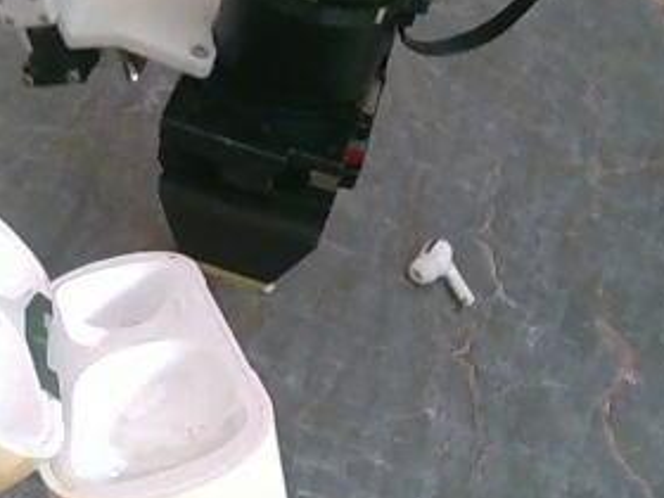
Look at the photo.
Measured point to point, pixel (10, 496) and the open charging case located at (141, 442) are 25.2 centimetres apart.
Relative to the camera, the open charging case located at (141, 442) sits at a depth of 8.0 centimetres.
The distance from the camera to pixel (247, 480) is 7.9 centimetres.
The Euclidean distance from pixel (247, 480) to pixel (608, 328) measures 40.1 centimetres.
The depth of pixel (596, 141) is 55.2 centimetres.
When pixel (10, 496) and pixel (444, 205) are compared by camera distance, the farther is pixel (444, 205).
